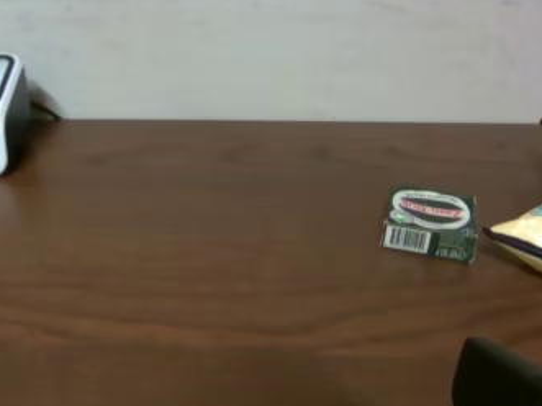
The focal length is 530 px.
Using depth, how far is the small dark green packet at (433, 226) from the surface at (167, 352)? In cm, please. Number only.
22.3

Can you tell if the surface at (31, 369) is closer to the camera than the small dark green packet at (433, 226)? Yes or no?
yes

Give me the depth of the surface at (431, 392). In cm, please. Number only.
31.3

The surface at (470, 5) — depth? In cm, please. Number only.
60.2

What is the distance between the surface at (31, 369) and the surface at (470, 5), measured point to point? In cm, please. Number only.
55.6

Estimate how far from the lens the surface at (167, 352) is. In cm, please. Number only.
31.2

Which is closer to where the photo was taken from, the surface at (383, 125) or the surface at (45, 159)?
surface at (45, 159)

